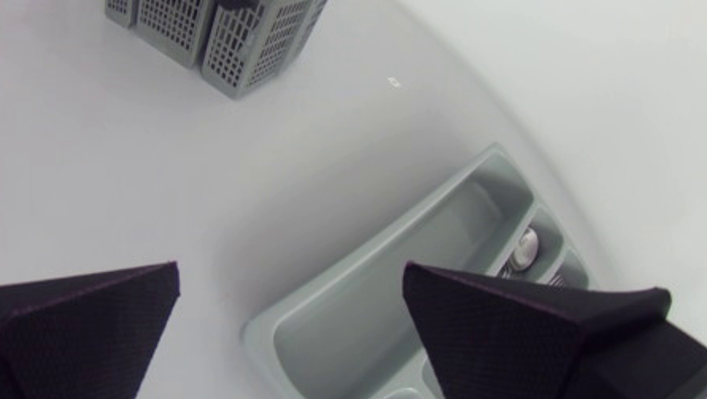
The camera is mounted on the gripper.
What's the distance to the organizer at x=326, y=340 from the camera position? 24 centimetres
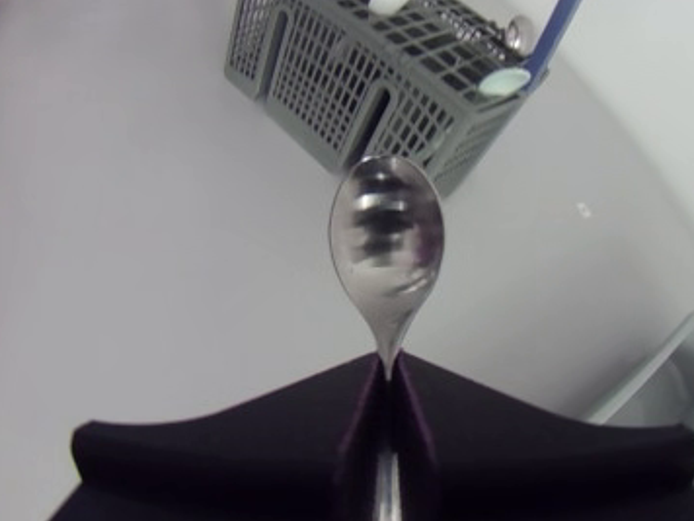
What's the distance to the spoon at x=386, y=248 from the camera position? 10 centimetres
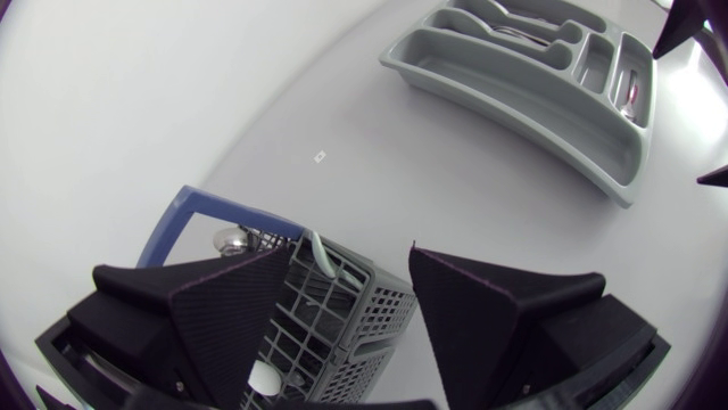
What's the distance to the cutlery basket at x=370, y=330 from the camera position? 16 centimetres
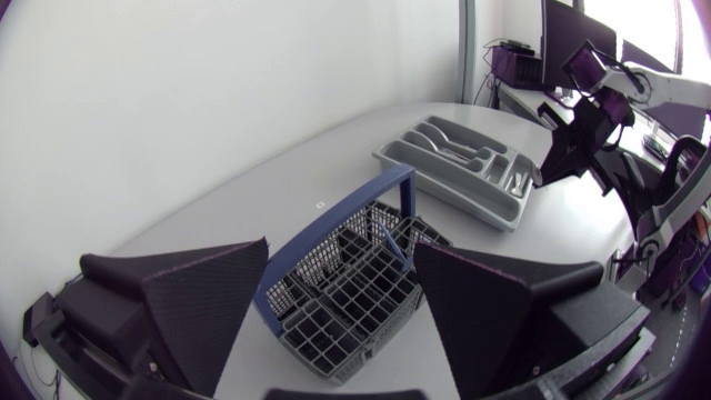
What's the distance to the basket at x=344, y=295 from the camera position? 25 centimetres
